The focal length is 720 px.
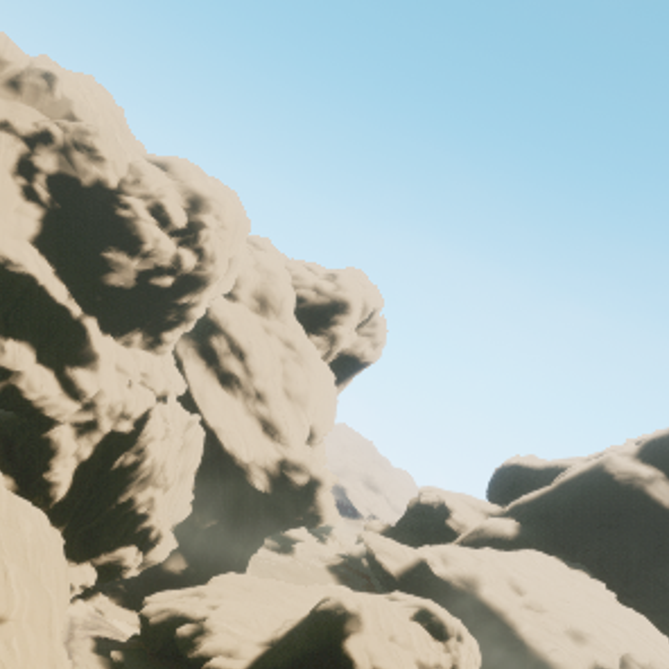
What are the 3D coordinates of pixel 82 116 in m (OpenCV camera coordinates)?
(-22.81, -20.00, 67.31)

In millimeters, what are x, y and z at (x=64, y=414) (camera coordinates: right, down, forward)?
(-20138, 5972, 55993)

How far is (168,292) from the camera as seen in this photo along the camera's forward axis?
6442cm

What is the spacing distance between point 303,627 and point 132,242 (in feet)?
113

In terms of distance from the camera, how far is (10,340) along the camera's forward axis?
182 ft

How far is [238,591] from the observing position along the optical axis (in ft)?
186

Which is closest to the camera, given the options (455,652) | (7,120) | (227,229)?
(455,652)

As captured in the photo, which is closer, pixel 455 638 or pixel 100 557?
pixel 455 638

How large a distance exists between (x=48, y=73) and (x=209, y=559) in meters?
49.8

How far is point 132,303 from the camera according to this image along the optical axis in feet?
207

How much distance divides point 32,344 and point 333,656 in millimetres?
32263

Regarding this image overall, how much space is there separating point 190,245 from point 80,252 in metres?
9.57

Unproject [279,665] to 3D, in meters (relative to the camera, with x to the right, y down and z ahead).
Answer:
(-3.23, 20.11, 44.74)

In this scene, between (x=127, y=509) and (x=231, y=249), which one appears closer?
(x=127, y=509)

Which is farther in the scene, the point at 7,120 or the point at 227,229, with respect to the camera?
the point at 227,229

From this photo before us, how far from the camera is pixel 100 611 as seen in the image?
62.7m

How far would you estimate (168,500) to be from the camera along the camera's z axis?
70425 mm

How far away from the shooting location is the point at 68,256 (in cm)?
6089

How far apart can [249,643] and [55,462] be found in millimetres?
20075

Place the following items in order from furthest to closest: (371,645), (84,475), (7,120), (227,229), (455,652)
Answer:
(227,229) → (7,120) → (84,475) → (455,652) → (371,645)

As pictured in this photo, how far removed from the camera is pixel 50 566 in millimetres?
39063

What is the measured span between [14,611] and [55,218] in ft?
135

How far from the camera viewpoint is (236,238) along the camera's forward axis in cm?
7109
